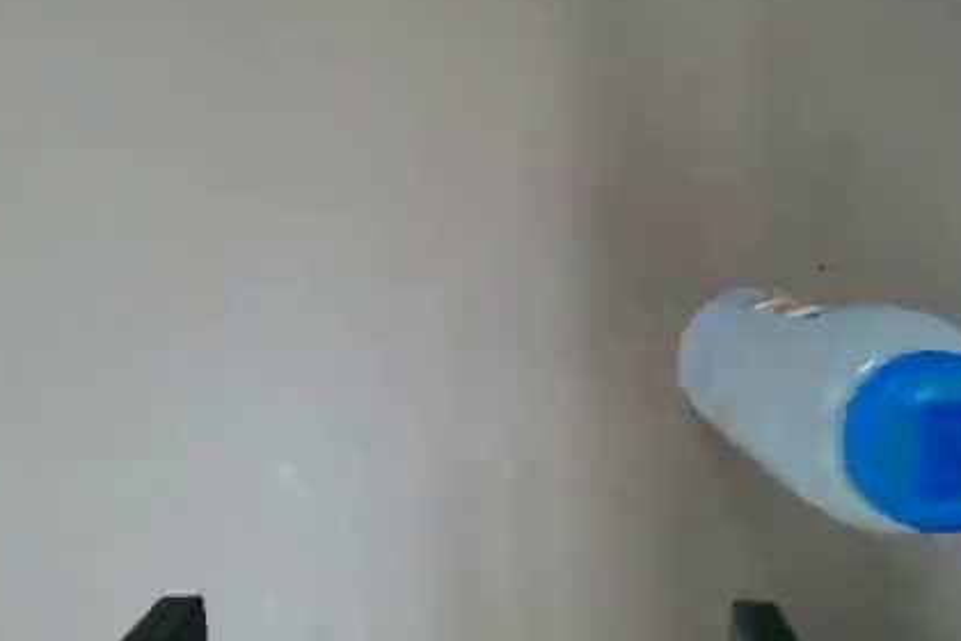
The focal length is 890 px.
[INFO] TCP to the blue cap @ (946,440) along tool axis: 14.1 cm
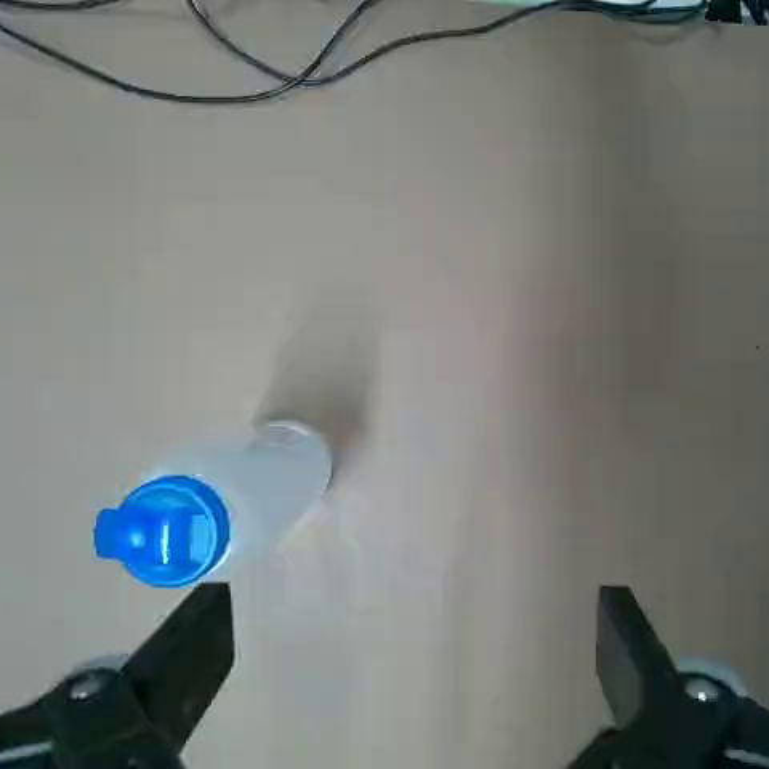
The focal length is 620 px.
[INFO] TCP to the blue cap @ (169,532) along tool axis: 17.8 cm
